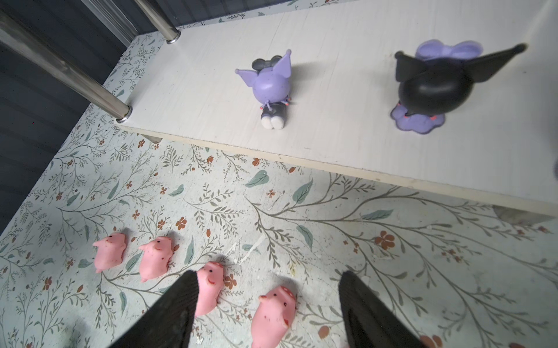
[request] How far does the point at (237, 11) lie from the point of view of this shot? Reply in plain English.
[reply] Looking through the camera, the point at (237, 11) is about 47.9 cm away.
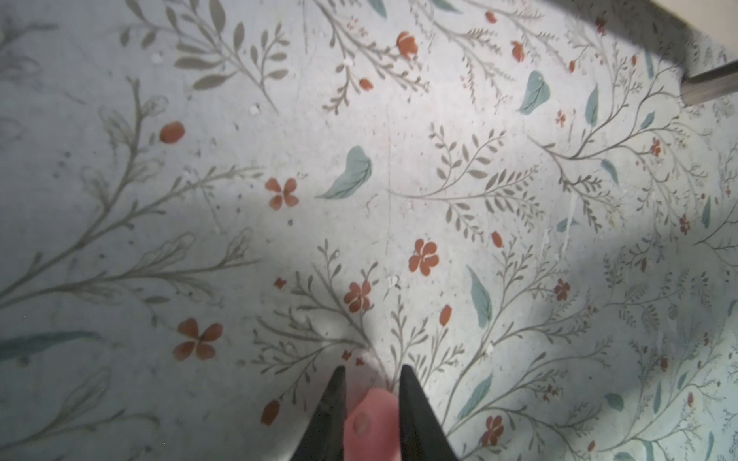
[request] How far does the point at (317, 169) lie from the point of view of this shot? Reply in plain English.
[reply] Looking through the camera, the point at (317, 169) is about 10.7 cm away.
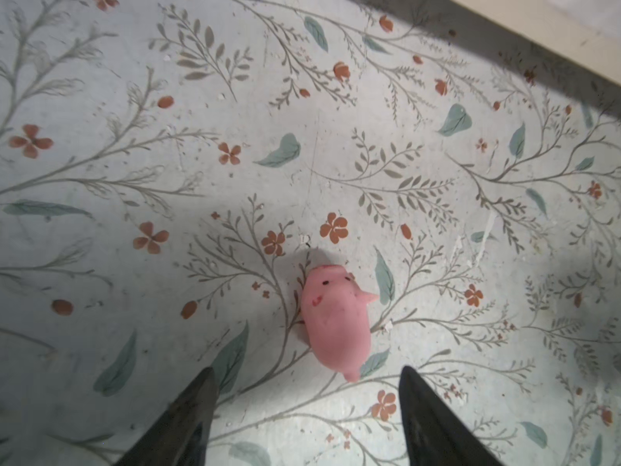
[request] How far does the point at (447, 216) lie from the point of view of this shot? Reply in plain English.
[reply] Looking through the camera, the point at (447, 216) is about 17.5 cm away.
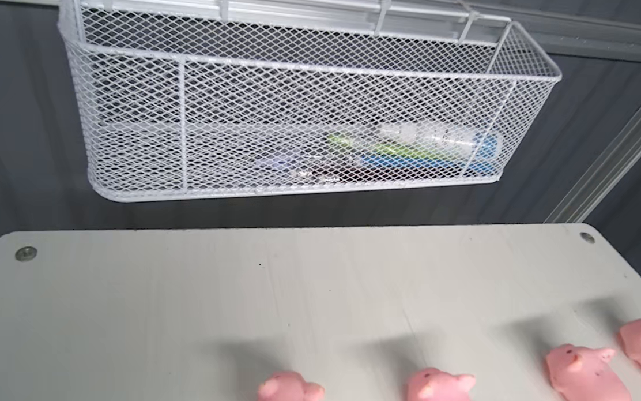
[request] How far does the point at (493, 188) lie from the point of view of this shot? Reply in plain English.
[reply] Looking through the camera, the point at (493, 188) is about 66.8 cm away.
